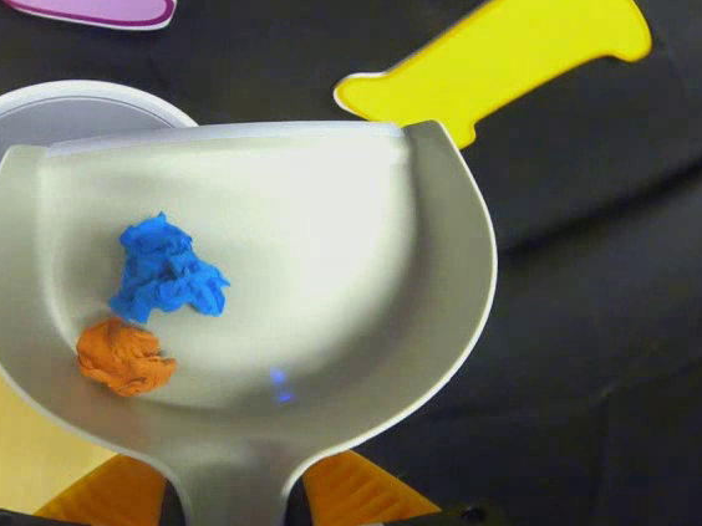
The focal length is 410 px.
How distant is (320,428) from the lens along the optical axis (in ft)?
0.419

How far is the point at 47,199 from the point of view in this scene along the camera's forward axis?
138 mm

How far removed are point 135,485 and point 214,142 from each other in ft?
0.500

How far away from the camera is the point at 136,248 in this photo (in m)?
0.142

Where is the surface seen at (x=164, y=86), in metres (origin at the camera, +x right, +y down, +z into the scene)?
(-0.134, -0.157, 0.254)

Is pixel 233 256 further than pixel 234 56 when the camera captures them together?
No

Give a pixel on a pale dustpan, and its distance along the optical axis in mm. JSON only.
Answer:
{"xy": [305, 209], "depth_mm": 170}

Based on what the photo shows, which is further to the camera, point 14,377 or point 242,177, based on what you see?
point 242,177

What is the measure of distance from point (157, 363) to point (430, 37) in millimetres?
269

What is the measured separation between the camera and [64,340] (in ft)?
0.429

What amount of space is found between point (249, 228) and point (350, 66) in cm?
17.3

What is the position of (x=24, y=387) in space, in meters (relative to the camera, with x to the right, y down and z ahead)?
(-0.099, 0.047, 0.088)

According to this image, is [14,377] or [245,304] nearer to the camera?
[14,377]

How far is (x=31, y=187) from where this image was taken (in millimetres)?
131

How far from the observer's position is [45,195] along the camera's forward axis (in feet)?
0.450

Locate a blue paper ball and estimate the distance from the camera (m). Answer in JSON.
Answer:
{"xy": [166, 271], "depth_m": 0.140}

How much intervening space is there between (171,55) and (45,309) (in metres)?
0.216

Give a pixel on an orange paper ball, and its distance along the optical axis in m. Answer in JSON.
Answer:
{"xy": [125, 357], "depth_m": 0.128}

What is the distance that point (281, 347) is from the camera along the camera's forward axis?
158mm

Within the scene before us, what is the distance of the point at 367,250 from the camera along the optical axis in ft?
0.572
